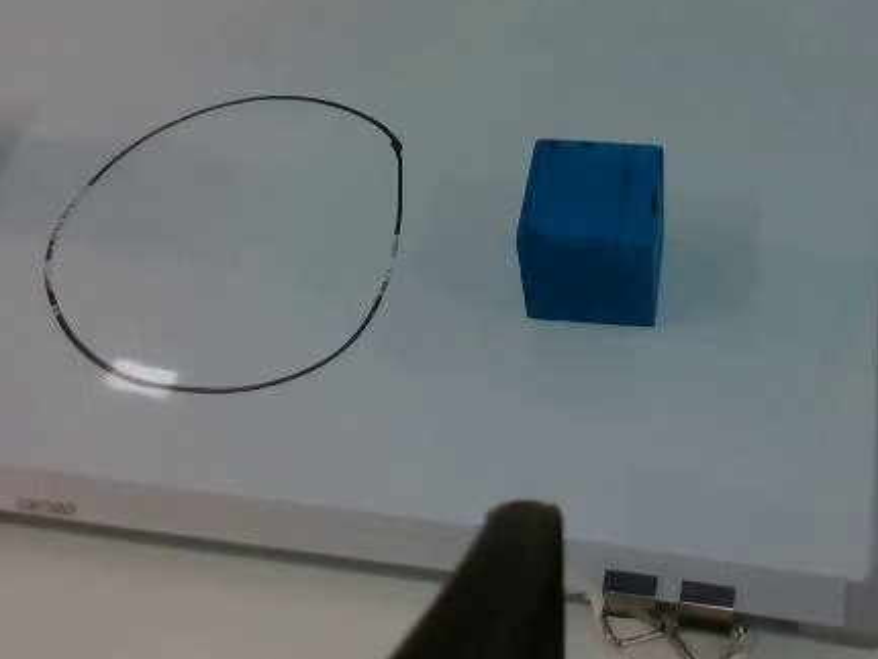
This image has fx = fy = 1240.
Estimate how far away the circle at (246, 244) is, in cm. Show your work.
True span: about 14.1 cm
Edge pixels: (47, 244), (397, 244)
Span in the image = 397 - 47 = 350 px
Depth = focal length * true span / span in the image = 1240 * 14.1 / 350 = 50.0 cm
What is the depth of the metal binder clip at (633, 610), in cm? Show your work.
True span: about 2.1 cm
Edge pixels: (633, 574), (633, 643)
Span in the image = 643 - 574 = 69 px
Depth = focal length * true span / span in the image = 1240 * 2.1 / 69 = 37.7 cm
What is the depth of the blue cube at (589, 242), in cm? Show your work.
True span: about 6.6 cm
Edge pixels: (585, 321), (595, 143)
Span in the image = sqrt((595 - 585)^2 + (321 - 143)^2) = 178 px
Depth = focal length * true span / span in the image = 1240 * 6.6 / 178 = 46.0 cm
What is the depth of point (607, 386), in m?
0.451
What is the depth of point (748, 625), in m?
0.396
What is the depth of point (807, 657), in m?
0.389
